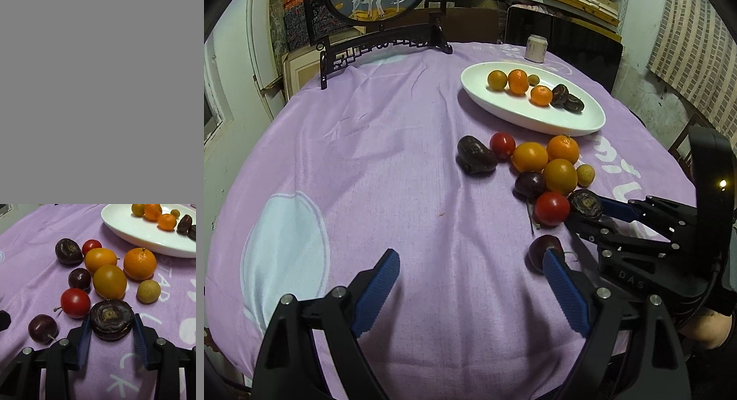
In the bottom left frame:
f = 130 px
> How far back from the lens is the wrinkled dark fruit located at <112, 322>? Answer in a sentence.
The estimated depth of the wrinkled dark fruit located at <112, 322> from the camera is 4.2 inches.
> What's the grasp width for the wrinkled dark fruit located at <112, 322>? Answer in a sentence.
The wrinkled dark fruit located at <112, 322> is roughly 1.5 inches across.
